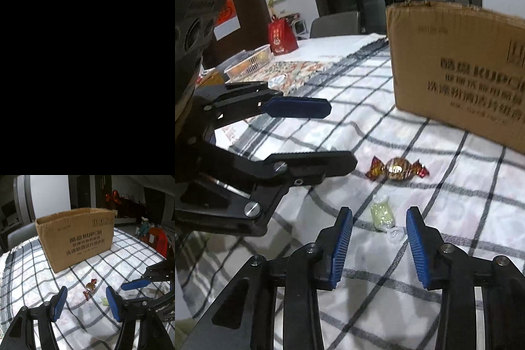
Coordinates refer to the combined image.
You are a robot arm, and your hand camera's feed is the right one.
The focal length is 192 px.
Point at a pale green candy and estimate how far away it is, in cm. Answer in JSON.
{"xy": [383, 217], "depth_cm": 16.4}
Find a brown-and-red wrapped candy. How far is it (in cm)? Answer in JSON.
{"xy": [397, 169], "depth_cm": 19.0}
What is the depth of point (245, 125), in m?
0.34
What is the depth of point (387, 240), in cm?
15.9
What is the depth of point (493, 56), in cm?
14.0
